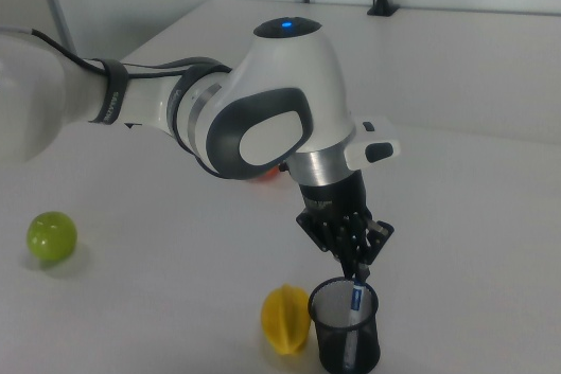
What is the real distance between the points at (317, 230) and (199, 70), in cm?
26.7
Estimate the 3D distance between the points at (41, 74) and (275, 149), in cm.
22.6
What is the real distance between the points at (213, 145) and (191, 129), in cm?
3.8
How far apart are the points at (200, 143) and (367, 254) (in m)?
0.272
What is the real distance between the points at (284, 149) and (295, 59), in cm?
8.9
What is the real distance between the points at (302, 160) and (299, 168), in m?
0.015
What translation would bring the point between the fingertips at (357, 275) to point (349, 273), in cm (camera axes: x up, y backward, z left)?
0.4, 0.4, 1.1
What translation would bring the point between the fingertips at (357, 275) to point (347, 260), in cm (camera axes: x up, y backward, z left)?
2.3, 1.3, 1.5
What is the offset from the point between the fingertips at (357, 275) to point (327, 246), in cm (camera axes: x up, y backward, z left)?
4.1, 1.7, 4.1
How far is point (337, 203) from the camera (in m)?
0.726
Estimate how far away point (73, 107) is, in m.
0.605
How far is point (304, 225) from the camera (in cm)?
81.6
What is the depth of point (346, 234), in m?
0.764
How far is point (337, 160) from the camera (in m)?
0.692
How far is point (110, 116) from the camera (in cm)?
65.6
